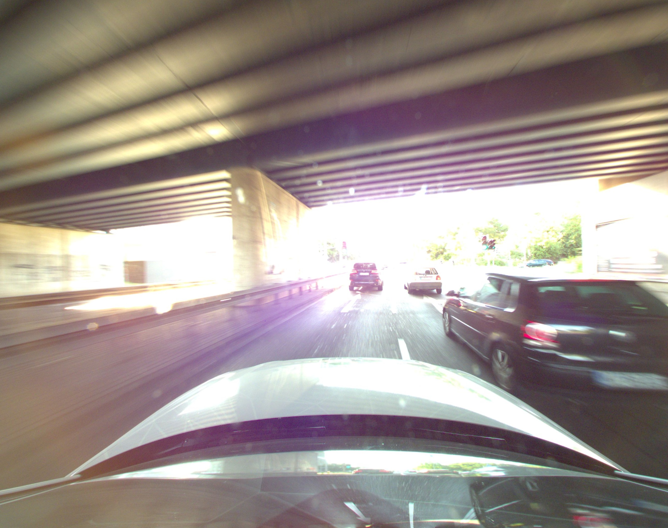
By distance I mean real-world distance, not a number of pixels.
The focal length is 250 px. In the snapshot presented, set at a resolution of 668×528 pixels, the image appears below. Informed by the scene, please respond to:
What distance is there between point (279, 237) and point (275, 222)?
0.65 m

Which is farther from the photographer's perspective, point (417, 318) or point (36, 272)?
point (36, 272)

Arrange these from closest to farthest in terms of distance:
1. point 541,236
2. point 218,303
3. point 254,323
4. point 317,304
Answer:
point 218,303, point 254,323, point 317,304, point 541,236

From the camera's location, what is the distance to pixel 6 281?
633 inches

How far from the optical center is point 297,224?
12856 mm

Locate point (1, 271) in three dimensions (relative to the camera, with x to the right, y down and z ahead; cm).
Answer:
(-2145, 56, 1592)

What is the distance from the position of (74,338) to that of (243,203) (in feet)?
21.3

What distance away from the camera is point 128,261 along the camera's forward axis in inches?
1059

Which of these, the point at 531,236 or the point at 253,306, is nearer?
the point at 253,306

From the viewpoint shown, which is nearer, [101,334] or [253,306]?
[101,334]

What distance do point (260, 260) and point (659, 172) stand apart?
15.5 m

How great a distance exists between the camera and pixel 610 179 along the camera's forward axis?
40.5 ft

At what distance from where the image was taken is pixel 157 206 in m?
15.1

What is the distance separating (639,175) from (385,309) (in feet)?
47.7

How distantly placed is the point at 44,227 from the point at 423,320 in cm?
2670

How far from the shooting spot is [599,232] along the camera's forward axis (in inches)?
485

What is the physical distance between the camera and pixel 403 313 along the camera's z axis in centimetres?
760

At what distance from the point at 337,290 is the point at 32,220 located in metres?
22.3

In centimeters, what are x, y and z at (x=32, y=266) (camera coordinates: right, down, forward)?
(-2116, 24, 1725)

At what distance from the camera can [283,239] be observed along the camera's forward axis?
431 inches

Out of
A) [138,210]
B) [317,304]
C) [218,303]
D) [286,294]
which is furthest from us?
[138,210]

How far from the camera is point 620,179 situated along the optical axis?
12235 mm

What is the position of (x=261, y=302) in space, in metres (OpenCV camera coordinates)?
(-2.72, 1.39, 8.88)
